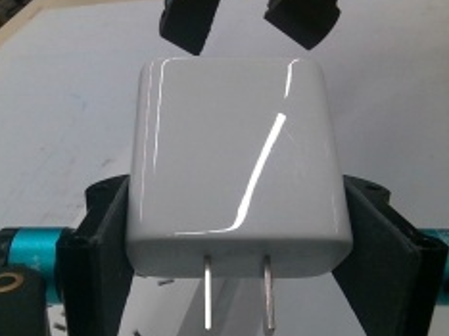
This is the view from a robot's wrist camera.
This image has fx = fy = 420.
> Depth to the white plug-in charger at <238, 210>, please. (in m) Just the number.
0.089
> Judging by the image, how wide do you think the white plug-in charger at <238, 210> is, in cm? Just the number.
4.7
